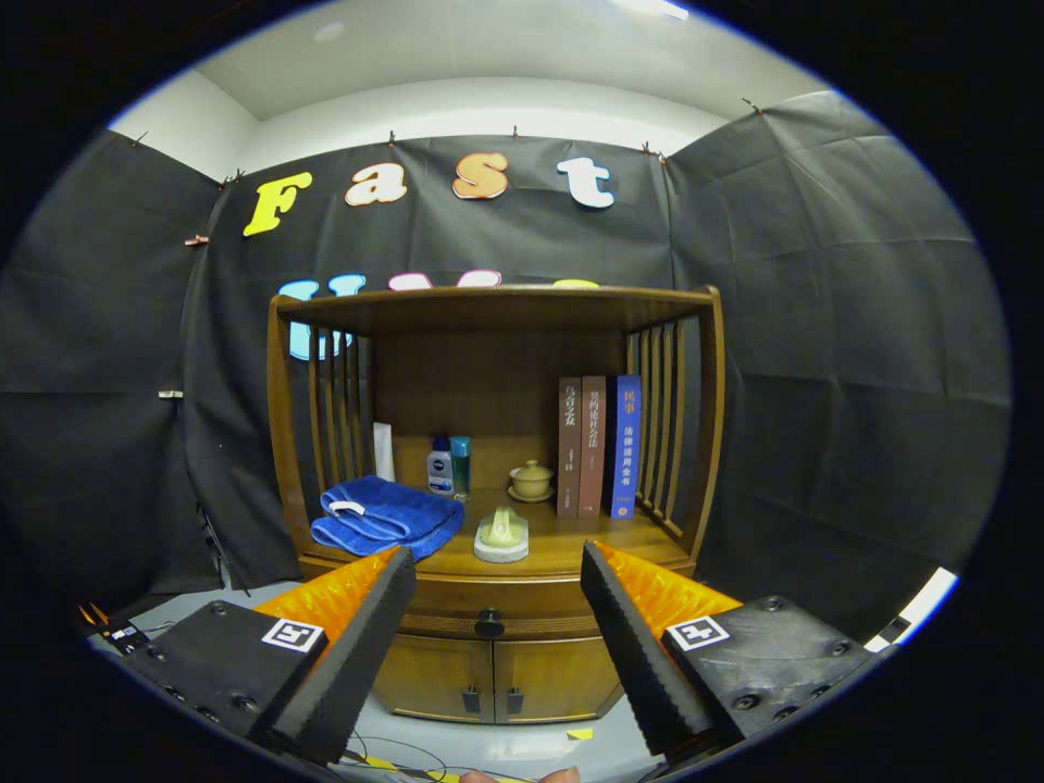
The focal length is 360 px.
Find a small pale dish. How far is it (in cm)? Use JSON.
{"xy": [501, 535], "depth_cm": 42.6}
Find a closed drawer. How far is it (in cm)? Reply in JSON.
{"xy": [493, 611], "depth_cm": 37.5}
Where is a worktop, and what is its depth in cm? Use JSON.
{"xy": [558, 549], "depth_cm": 45.0}
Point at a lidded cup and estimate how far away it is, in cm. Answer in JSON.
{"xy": [532, 480], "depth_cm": 62.5}
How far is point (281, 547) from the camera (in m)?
1.093
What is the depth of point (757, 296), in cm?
76.5
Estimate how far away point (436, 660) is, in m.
0.367
